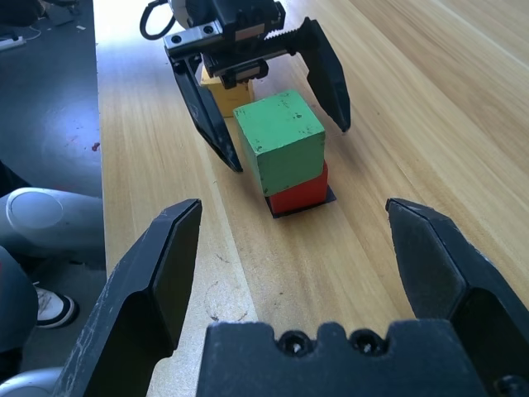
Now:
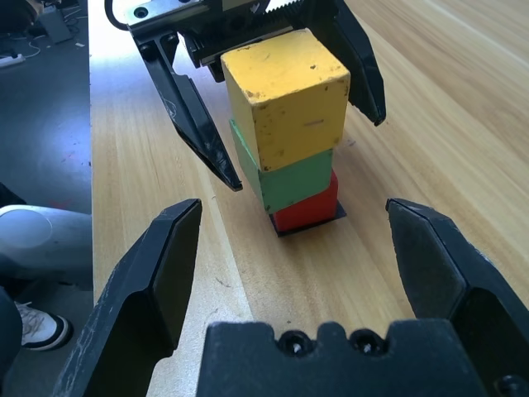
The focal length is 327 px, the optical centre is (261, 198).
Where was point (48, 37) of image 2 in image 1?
[48, 19]
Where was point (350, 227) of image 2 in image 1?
[338, 210]
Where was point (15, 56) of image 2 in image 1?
[15, 39]
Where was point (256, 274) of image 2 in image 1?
[253, 251]
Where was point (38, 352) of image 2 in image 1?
[45, 330]
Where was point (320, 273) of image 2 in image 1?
[310, 251]
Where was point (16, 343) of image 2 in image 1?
[31, 316]
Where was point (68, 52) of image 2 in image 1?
[69, 36]
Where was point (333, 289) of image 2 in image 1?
[321, 264]
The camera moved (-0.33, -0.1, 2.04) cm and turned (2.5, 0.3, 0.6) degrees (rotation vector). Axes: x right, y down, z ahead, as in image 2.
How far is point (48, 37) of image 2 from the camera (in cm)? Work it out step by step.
In image 1: (48, 19)
Lens distortion: small
Without the rotation = (48, 19) rotated by (-2.5, -0.3, -0.6) degrees = (49, 39)
Disparity in y = 39 − 37 = 2 px, too small to triangulate
Estimated depth ≈ 204.7 cm
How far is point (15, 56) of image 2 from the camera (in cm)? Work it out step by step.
In image 1: (15, 39)
Lens distortion: small
Without the rotation = (15, 39) rotated by (-2.5, -0.3, -0.6) degrees = (16, 58)
Disparity in y = 58 − 56 = 2 px, too small to triangulate
Estimated depth ≈ 190.6 cm
